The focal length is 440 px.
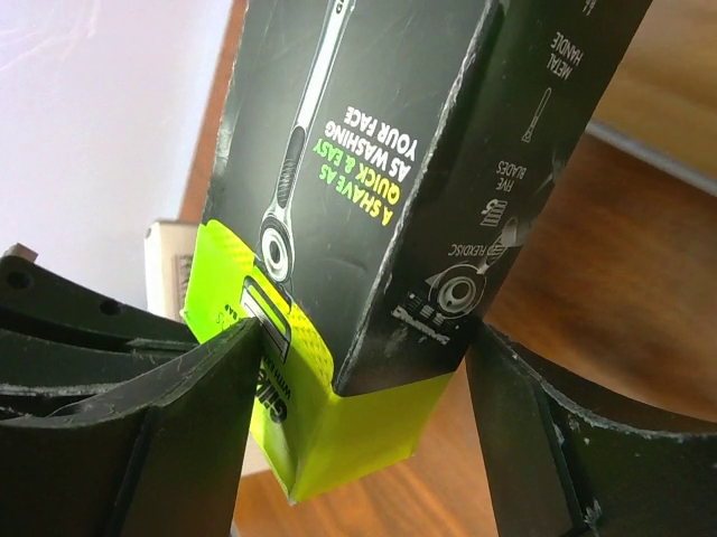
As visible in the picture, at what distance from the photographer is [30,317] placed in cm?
16.0

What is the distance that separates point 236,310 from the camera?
0.15 meters

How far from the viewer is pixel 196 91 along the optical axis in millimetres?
519

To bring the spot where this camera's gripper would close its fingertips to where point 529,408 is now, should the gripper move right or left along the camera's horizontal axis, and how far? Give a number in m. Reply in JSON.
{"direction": "right", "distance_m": 0.034}

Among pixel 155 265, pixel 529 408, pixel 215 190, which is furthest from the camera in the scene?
pixel 155 265

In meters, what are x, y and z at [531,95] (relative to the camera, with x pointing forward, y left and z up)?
(0.092, -0.034, 0.038)

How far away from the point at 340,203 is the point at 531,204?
0.157 ft

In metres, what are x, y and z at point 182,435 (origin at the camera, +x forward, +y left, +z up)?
(0.082, 0.035, -0.030)

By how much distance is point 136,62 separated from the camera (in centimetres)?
47.8

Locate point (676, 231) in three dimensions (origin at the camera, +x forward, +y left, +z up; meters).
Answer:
(0.164, -0.116, 0.017)

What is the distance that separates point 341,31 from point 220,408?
96 mm

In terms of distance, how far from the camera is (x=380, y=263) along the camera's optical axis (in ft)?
0.32

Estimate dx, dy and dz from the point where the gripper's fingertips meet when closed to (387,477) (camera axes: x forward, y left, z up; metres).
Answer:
(0.125, -0.014, -0.108)

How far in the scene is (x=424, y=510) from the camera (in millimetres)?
251

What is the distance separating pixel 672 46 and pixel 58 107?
0.55m

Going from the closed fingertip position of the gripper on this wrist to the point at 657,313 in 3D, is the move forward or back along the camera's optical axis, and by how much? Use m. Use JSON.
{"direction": "forward", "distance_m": 0.019}

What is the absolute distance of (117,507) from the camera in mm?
64

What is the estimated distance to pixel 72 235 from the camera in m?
0.55

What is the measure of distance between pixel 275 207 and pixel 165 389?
0.06 m

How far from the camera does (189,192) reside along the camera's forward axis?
554 mm

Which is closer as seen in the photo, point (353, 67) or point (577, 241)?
point (353, 67)

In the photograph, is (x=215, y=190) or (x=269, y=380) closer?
(x=269, y=380)

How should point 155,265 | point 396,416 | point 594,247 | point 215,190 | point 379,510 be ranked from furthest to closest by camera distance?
point 155,265 → point 379,510 → point 594,247 → point 215,190 → point 396,416

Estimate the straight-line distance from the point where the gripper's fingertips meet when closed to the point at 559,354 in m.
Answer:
0.10

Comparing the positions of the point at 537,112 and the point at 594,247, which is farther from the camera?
the point at 594,247

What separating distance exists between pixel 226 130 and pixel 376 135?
0.247 feet

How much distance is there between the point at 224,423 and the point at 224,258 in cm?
6.5
